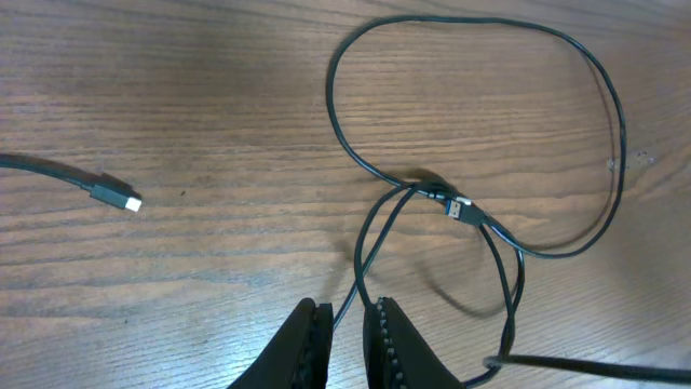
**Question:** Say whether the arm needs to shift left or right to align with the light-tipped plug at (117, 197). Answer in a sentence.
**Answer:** In this image, the light-tipped plug at (117, 197) sits on the gripper's left.

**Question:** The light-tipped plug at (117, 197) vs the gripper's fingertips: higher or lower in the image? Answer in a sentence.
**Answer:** In the image, the light-tipped plug at (117, 197) appears higher than the gripper's fingertips.

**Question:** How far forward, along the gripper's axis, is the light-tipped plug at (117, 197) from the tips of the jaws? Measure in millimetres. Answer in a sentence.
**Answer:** The forward distance from the fingertips along the tool axis to the light-tipped plug at (117, 197) is 122 mm.

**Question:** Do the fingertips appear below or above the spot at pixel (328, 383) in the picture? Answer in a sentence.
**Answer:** In the picture, the fingertips are above the spot at pixel (328, 383).

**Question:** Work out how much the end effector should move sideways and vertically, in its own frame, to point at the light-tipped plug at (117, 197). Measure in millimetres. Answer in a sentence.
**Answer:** It's 143 mm to the left and 24 mm down in the gripper's frame.

